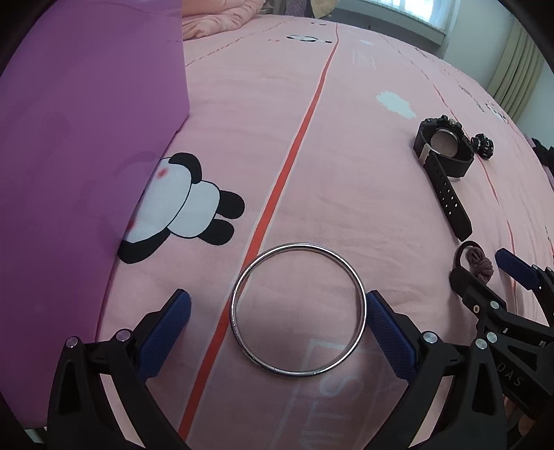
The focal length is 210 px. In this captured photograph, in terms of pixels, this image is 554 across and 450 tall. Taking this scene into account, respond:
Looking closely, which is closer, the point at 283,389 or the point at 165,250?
the point at 283,389

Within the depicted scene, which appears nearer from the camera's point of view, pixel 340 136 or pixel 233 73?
pixel 340 136

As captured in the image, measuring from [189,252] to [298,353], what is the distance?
81mm

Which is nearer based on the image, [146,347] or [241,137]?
[146,347]

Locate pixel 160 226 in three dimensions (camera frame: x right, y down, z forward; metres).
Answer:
(-0.076, -0.003, 0.123)

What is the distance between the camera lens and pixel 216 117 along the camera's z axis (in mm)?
180

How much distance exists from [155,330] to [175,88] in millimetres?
185

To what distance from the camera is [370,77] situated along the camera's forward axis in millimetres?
261

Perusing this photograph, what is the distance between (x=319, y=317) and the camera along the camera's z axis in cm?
10.0

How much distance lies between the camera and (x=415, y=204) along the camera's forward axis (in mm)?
136

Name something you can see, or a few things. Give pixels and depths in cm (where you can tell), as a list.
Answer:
- silver bangle (298, 310)
- purple bin (87, 156)
- pink bedsheet (346, 156): 15.5 cm

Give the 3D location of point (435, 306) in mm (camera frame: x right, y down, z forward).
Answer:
(99, 47, 100)

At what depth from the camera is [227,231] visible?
0.399 ft

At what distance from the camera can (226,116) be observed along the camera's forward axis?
0.181 meters

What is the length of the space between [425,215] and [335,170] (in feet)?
0.256

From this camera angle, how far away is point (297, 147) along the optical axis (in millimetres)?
158

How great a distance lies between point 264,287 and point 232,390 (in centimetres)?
5.8

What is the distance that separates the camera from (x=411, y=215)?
0.131 m
